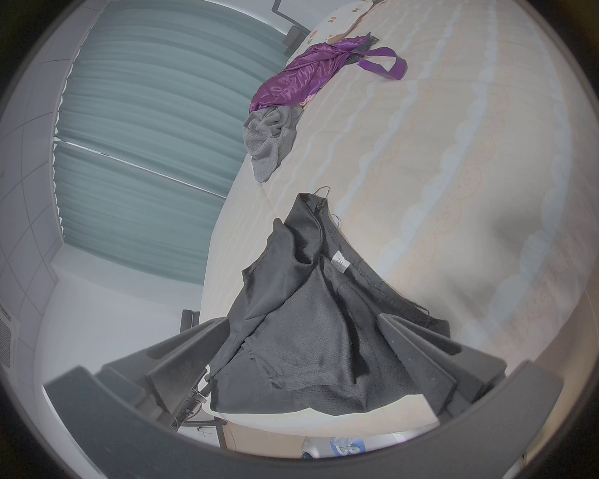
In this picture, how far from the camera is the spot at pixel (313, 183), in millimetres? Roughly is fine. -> 224
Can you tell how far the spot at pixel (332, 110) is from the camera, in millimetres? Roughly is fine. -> 239
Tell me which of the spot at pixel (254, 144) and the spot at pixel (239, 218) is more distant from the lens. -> spot at pixel (239, 218)
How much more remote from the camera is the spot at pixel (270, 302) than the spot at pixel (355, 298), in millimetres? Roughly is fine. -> 82
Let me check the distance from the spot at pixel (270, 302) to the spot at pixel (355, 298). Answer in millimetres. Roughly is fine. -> 118
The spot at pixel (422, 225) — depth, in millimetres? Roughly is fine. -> 95
